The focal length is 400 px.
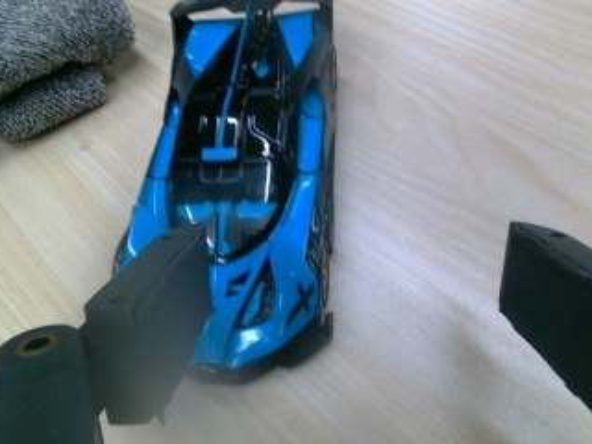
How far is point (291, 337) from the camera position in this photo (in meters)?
0.123

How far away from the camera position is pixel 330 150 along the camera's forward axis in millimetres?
147

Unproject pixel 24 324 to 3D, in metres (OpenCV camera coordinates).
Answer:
(-0.099, 0.038, 0.152)

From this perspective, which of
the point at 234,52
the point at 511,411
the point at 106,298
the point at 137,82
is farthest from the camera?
the point at 137,82

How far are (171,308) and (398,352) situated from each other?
0.077 m

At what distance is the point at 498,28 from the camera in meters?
0.178

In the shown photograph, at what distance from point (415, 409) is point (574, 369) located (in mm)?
57

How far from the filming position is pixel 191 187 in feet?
0.448

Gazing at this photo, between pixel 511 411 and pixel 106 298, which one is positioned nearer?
pixel 106 298

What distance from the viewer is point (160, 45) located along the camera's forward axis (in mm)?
213

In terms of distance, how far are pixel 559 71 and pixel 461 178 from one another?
6.9 centimetres

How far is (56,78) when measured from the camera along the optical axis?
0.614ft

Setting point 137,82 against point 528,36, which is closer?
point 528,36

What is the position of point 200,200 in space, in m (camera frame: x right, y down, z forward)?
(-0.031, -0.007, 0.134)

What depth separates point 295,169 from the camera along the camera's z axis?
0.133m

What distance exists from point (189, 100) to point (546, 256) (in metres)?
0.126

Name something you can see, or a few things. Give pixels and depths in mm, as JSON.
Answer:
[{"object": "blue toy car", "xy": [245, 185], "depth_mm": 132}]

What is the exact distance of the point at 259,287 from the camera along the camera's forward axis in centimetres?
12.3
